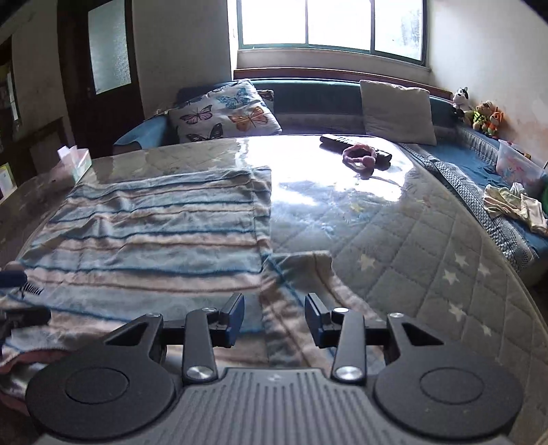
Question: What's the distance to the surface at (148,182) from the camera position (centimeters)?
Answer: Roughly 40.3 centimeters from the viewpoint.

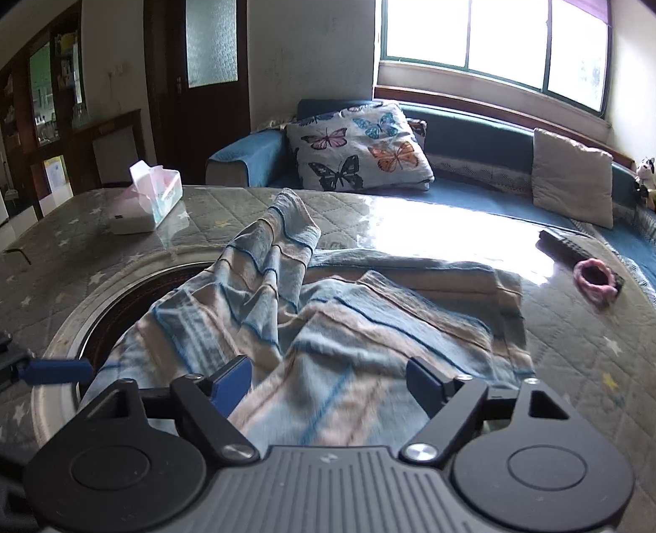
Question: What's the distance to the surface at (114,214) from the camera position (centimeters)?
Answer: Roughly 37.6 centimeters from the viewpoint.

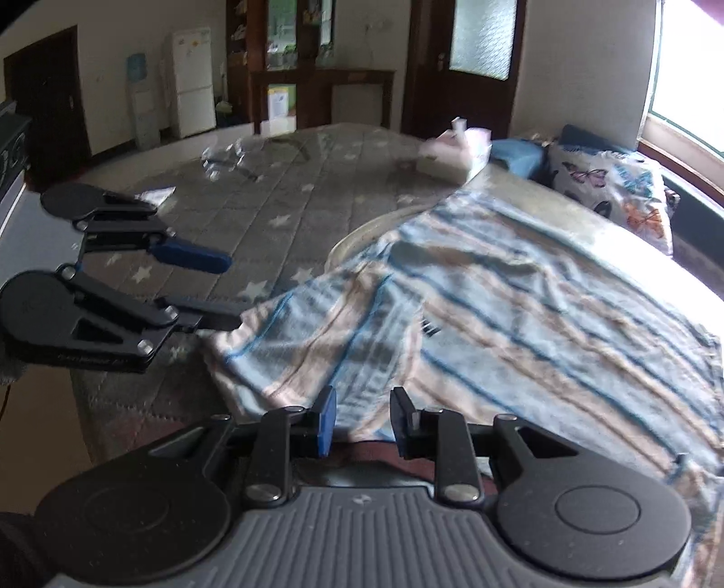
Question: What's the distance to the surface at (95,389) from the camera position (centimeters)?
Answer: Roughly 17.7 centimeters from the viewpoint.

